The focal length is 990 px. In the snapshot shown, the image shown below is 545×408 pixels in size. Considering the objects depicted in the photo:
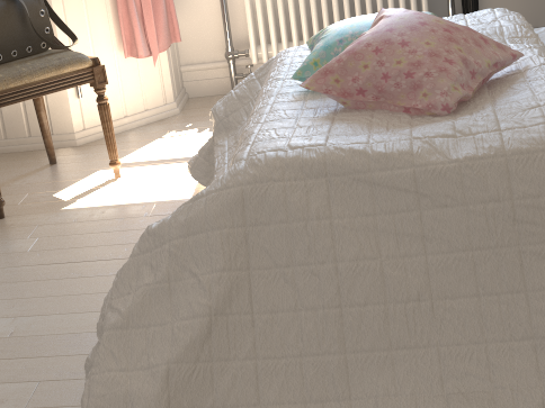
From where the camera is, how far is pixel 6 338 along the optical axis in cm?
246

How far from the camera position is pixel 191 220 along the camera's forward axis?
189cm

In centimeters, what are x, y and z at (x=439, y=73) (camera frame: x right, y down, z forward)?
(34, -27, 206)

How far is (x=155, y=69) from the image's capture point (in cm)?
427

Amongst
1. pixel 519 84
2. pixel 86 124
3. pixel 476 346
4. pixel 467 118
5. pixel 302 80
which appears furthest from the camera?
pixel 86 124

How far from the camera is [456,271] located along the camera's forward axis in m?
1.82

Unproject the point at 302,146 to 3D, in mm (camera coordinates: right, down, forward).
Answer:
(57, -112, 1934)

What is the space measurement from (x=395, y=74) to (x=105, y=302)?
2.51 feet

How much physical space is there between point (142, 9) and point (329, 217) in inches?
97.4

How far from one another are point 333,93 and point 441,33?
10.5 inches

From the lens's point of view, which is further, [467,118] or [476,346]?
[467,118]

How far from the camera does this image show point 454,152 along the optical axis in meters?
1.85

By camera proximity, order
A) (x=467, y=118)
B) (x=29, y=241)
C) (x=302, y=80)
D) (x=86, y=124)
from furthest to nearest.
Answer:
(x=86, y=124), (x=29, y=241), (x=302, y=80), (x=467, y=118)

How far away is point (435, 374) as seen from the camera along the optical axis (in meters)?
1.80

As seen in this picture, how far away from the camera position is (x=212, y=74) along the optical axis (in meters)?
4.59

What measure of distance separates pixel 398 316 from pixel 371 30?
0.71 m

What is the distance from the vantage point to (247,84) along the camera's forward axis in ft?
9.71

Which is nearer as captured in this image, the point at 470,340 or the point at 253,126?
the point at 470,340

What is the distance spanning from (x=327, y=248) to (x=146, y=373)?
0.40m

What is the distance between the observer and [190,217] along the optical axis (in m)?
1.90

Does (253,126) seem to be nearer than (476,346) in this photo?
No

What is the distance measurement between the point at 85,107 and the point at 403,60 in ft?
7.33

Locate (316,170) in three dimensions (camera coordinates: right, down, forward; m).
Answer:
(0.08, -0.06, 1.89)
